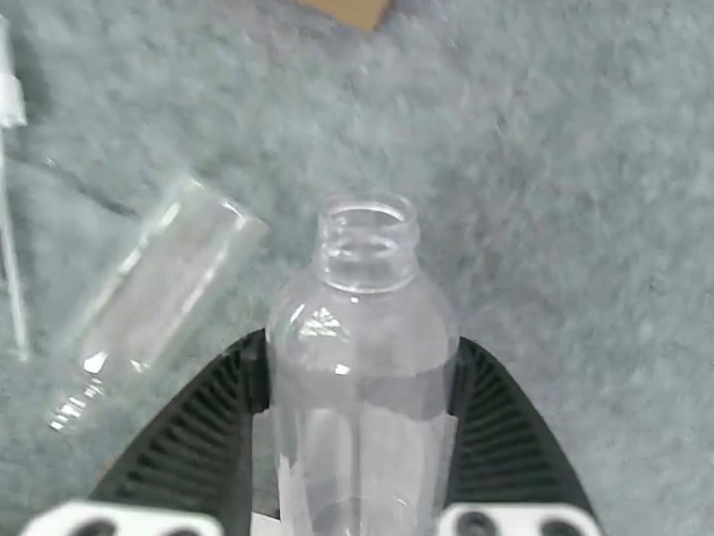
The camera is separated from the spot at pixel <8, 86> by 20.5 centimeters.
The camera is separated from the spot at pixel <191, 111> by 23.6 centimeters.
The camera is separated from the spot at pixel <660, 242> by 26.8 centimeters.
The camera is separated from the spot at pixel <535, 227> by 25.8 centimeters.
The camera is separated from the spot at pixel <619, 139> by 26.7 centimeters.
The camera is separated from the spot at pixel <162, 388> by 23.2 centimeters.
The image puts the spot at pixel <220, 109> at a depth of 23.8 centimeters.
